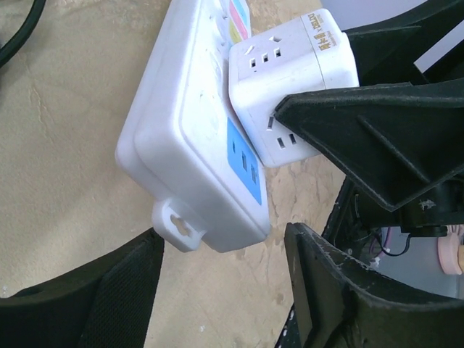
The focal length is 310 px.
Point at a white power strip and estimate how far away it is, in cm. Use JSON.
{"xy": [296, 59], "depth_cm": 13.6}
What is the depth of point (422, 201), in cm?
38.7
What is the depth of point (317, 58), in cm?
13.2
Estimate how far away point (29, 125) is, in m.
0.204
